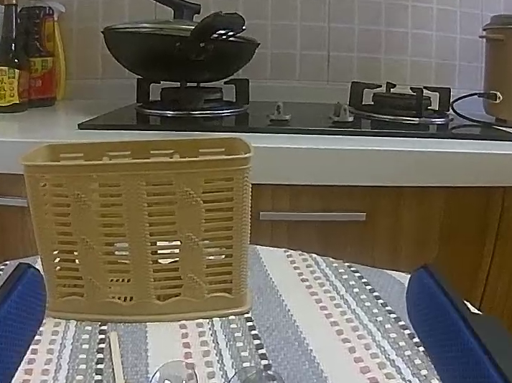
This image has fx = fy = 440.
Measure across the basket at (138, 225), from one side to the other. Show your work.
True size ≈ 16.0 cm
Edge pixels: (135, 141), (142, 321)
Apparent size = √((142 - 135)² + (321 - 141)²) = 180 px
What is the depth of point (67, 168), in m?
0.32
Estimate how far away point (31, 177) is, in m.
0.32
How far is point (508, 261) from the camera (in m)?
0.59
